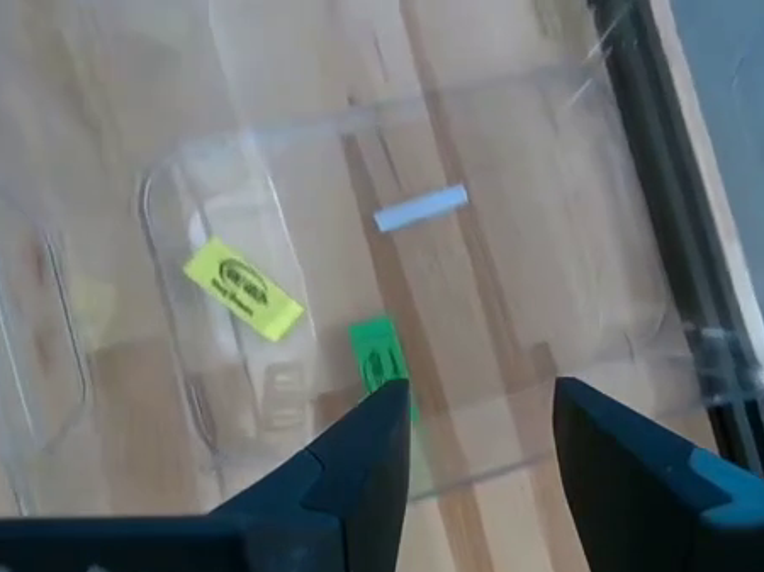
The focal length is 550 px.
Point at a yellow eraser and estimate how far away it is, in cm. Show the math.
Location: (245, 284)
Endpoints: (196, 251), (293, 329)
Size in pixels = √((293 - 196)² + (329 - 251)²) = 124 px
Real size ≈ 5.4 cm
Depth = focal length × real size / size in pixels = 550 × 5.4 / 124 = 24.0 cm
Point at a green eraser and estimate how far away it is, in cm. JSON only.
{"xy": [377, 358], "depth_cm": 24.5}
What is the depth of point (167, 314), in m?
0.238
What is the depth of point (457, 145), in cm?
26.1
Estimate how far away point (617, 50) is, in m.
0.275
